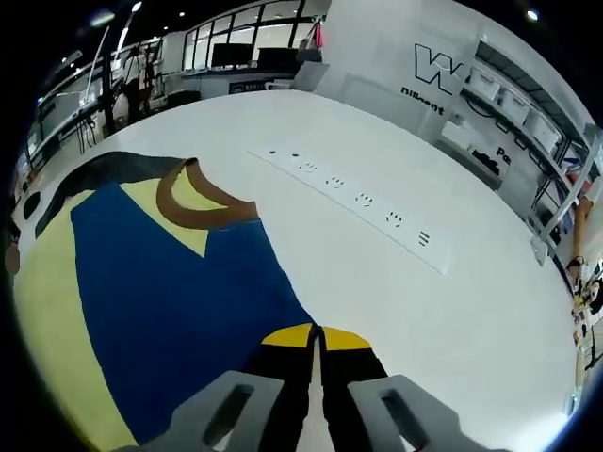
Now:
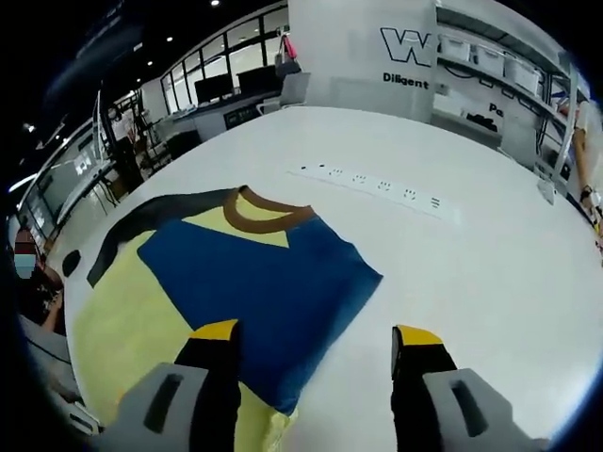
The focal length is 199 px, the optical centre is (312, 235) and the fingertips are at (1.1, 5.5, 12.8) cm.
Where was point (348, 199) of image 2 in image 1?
[310, 204]
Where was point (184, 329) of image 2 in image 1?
[79, 320]
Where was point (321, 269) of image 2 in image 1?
[235, 299]
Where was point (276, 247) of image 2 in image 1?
[190, 250]
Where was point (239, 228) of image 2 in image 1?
[163, 212]
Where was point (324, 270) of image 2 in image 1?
[238, 301]
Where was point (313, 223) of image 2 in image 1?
[248, 228]
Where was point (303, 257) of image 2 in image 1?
[220, 273]
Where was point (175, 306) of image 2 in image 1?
[79, 289]
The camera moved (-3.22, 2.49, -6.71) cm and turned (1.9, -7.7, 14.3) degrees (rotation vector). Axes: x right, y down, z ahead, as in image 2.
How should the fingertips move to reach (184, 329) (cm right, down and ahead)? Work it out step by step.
In image 1: (79, 320)
Lens distortion: too large to triangulate
Depth by eye ≈ 14.9 cm
Right of the camera ≈ -12.6 cm
Down from the camera ≈ 9.1 cm
Offset = (right, down, depth) − fingertips = (-12.6, 9.1, 14.9) − (1.1, 5.5, 12.8) = (-13.7, 3.6, 2.1) cm
Would closing now pinch that exact spot? no
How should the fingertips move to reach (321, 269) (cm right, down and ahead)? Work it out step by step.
In image 1: (235, 299)
Lens distortion: too large to triangulate
Depth by eye ≈ 19.0 cm
Right of the camera = (x − centre x) × depth / focal length = (321 − 312) × 19.0 / 199 = 0.9 cm
Down from the camera = (y − centre y) × depth / focal length = (269 − 235) × 19.0 / 199 = 3.2 cm
Offset = (right, down, depth) − fingertips = (0.9, 3.2, 19.0) − (1.1, 5.5, 12.8) = (-0.2, -2.3, 6.2) cm
Would closing now pinch that exact spot? no
